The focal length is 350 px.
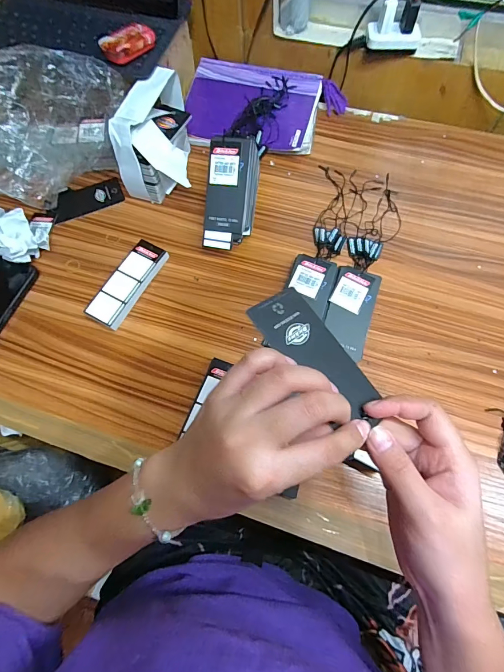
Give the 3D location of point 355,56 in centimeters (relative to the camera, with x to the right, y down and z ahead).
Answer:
(15.1, -41.0, 51.0)

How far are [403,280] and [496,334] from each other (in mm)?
123

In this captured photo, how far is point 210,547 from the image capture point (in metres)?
0.415

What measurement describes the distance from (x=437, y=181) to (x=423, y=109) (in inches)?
5.34

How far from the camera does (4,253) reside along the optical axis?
441 millimetres

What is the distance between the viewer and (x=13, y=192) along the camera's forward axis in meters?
0.421

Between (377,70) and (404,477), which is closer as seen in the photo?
(404,477)

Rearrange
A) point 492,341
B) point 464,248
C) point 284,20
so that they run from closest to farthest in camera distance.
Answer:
point 492,341 → point 464,248 → point 284,20

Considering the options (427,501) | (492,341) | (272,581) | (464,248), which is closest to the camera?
(427,501)

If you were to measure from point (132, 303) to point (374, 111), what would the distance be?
1.592 ft

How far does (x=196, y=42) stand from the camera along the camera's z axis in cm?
55.8

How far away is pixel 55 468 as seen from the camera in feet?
1.704

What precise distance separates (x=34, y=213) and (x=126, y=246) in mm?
155

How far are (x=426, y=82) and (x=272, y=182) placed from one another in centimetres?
27.6

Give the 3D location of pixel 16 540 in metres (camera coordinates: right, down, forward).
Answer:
(-0.175, 0.152, 0.259)

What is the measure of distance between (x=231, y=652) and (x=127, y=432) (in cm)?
22.1

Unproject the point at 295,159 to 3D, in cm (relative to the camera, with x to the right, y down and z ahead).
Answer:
(6.6, -26.6, 52.5)

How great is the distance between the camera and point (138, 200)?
0.503 m

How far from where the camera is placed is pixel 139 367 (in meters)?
0.411

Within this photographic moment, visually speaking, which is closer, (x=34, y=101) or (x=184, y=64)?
(x=34, y=101)

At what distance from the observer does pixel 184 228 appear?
48.1cm

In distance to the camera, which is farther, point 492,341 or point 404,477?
point 492,341

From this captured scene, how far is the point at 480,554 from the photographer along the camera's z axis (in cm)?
19.3
